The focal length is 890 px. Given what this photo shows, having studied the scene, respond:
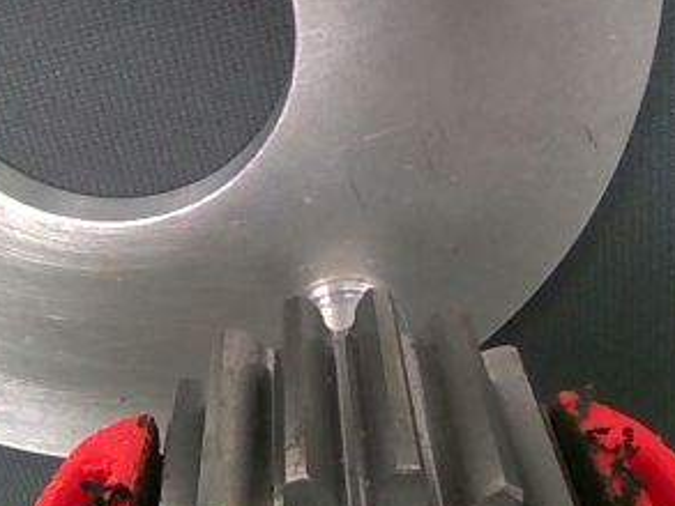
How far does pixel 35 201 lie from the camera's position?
0.386 feet

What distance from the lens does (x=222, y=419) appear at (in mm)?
81

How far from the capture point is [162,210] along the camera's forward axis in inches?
4.69

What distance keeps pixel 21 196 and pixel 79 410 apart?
3.6cm

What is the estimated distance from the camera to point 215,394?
0.084m

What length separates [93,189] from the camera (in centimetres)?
12.1

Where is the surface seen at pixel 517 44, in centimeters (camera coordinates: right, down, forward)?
(2.2, -2.5, 10.7)

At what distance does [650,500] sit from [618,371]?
0.067 metres

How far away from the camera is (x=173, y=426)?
8.7cm

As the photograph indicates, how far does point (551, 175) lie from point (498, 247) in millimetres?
12

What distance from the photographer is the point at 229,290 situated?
0.408ft

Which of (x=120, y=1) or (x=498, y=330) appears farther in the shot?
(x=498, y=330)

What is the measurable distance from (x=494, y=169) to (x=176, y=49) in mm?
44

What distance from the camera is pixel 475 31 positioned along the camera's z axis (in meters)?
0.106

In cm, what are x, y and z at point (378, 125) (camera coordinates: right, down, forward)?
(0.5, -1.6, 11.2)

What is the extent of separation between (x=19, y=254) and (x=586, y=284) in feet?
0.269

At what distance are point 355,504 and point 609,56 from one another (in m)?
0.065

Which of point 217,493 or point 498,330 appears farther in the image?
point 498,330

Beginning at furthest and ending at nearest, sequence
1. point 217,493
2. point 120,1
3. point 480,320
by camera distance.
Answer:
1. point 480,320
2. point 120,1
3. point 217,493

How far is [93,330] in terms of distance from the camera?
0.127 m

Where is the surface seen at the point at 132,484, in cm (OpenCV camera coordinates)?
(-1.8, 2.1, 7.9)

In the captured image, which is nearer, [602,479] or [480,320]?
[602,479]

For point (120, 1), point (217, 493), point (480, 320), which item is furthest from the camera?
point (480, 320)
